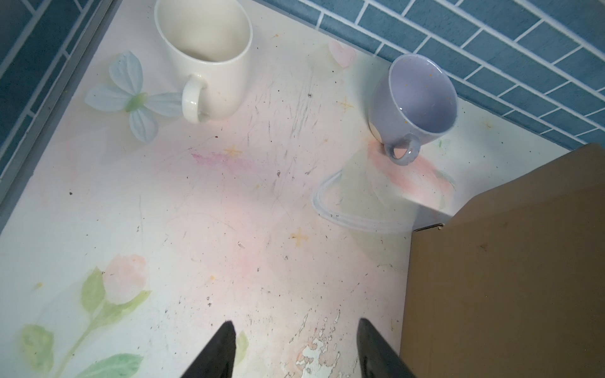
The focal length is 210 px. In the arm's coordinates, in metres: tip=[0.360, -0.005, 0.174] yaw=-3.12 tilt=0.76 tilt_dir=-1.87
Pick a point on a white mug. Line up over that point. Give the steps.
White mug: at (204, 29)
Spot straight below the gripper: (250, 289)
Offset right in the image ≈ -0.067 m
Offset up in the image ≈ 0.258 m
Image right, in the arm's axes = (cos(yaw), sin(yaw)) = (cos(-3.12), sin(-3.12)) = (-1.000, -0.022)
Image up, in the arm's axes = (-sin(yaw), cos(yaw)) = (0.022, -1.000)
Move = offset right * image right + offset up * image up = -0.067 * (-1.000, -0.022) + 0.258 * (0.022, -1.000) = (0.073, -0.257) m
New position = tip + move = (0.360, -0.005) + (0.073, -0.257) = (0.433, -0.262) m
Length of the move = sqrt(0.073^2 + (-0.257)^2) = 0.267 m
Lined up before the move (within 0.02 m)? 0.267 >= 0.02, so no
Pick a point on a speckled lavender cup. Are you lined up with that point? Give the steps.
Speckled lavender cup: at (414, 101)
Spot straight below the gripper: (250, 289)
Offset right in the image ≈ 0.249 m
Offset up in the image ≈ 0.265 m
Image right, in the arm's axes = (cos(yaw), sin(yaw)) = (cos(-3.12), sin(-3.12)) = (-1.000, -0.022)
Image up, in the arm's axes = (-sin(yaw), cos(yaw)) = (0.022, -1.000)
Move = offset right * image right + offset up * image up = 0.249 * (-1.000, -0.022) + 0.265 * (0.022, -1.000) = (-0.243, -0.270) m
New position = tip + move = (0.360, -0.005) + (-0.243, -0.270) = (0.117, -0.275) m
Length of the move = sqrt((-0.243)^2 + (-0.270)^2) = 0.363 m
Lined up (within 0.02 m)? 0.363 >= 0.02, so no
